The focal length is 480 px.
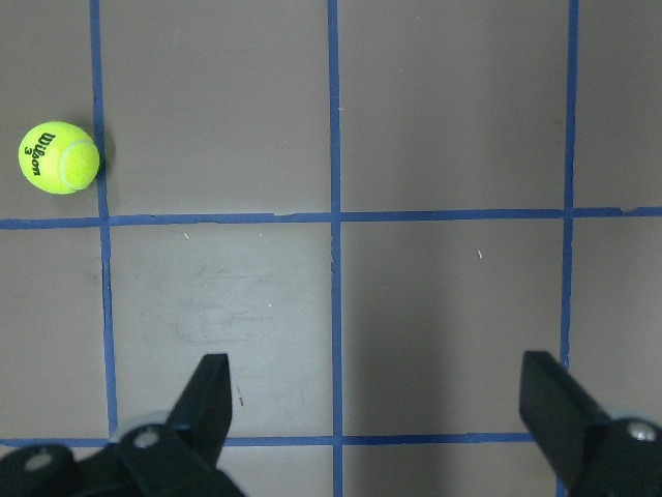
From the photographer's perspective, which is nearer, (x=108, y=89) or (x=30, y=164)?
(x=30, y=164)

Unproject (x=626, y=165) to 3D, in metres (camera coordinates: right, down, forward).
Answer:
(0.307, -0.090, 0.503)

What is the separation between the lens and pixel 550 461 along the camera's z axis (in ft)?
0.402

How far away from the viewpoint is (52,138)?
17.26 inches

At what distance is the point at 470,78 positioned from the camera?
49.8 centimetres

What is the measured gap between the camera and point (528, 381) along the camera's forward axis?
0.450ft

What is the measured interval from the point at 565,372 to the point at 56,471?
119 millimetres

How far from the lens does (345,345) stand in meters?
0.501

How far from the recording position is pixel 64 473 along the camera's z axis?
0.306ft

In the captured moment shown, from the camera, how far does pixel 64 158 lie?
441 millimetres

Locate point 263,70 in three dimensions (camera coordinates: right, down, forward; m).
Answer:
(-0.073, -0.185, 0.495)

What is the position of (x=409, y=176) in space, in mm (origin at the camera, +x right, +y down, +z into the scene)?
(78, -77, 500)

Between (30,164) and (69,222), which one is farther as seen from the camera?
(69,222)

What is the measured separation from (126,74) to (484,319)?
44.9cm

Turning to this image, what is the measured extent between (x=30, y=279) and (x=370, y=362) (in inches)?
14.41

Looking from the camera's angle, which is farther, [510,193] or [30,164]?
[510,193]

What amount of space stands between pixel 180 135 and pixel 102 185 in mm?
96

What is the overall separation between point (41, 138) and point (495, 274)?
0.458m

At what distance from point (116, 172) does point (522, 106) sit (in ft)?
1.405

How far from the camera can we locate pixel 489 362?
502 mm

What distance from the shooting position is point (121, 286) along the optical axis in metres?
0.500
